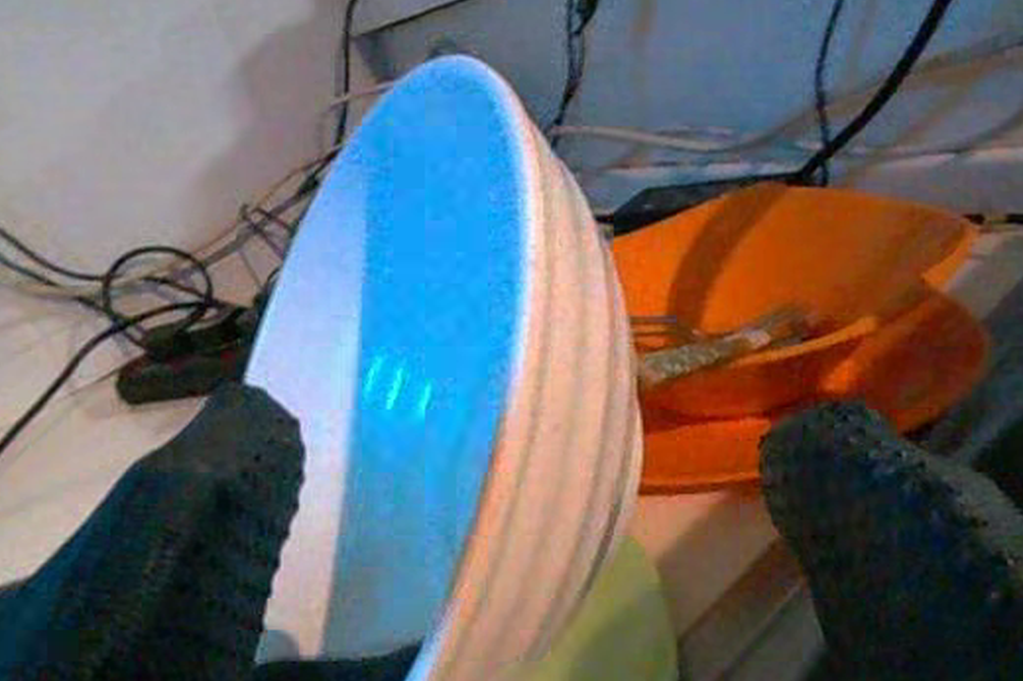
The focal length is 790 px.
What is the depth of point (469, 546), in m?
0.11
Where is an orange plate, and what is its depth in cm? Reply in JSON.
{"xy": [923, 359], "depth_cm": 33.9}
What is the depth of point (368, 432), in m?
0.26
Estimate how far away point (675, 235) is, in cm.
45.0
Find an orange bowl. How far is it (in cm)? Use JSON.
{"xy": [852, 258], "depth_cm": 38.0}
